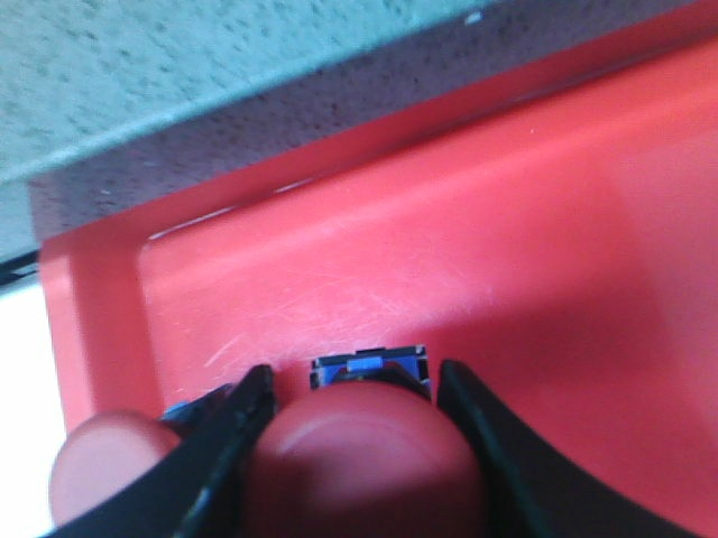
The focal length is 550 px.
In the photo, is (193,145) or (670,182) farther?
(670,182)

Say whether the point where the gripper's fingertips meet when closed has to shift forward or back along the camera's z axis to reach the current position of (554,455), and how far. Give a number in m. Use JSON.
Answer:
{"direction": "back", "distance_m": 0.038}

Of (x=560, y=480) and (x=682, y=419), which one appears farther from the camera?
(x=682, y=419)

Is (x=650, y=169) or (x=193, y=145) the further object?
(x=650, y=169)

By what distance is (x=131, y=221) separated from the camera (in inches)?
8.04

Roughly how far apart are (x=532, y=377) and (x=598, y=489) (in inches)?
5.02

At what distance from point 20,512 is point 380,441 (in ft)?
0.70

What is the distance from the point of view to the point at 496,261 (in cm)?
20.2

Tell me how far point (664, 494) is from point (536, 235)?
93mm

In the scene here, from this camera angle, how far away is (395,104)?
162 millimetres

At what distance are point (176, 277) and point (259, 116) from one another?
104mm

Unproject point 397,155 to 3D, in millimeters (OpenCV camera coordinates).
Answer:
(16, -39, 215)

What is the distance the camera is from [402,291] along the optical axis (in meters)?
0.21

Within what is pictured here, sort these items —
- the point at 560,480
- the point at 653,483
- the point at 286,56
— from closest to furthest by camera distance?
the point at 560,480
the point at 286,56
the point at 653,483

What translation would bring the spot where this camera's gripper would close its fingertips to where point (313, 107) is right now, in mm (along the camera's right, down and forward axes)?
(-14, -72, 32)

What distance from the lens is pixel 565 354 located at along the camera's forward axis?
19.2 centimetres

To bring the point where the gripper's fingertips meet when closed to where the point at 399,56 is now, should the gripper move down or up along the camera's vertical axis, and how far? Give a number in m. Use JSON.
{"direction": "up", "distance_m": 0.082}

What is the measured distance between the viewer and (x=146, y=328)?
224mm

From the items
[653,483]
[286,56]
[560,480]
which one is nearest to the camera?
[560,480]

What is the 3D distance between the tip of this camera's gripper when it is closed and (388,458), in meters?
0.04

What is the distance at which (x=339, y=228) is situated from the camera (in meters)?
0.22

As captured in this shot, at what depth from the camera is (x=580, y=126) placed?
205mm

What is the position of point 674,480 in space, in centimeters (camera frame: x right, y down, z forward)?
(10.3, 7.2, 17.9)

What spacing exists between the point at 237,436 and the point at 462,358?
0.420 ft

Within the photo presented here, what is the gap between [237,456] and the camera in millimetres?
80

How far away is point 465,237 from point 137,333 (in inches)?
5.26

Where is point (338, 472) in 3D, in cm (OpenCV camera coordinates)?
(-0.3, 3.2, 8.1)
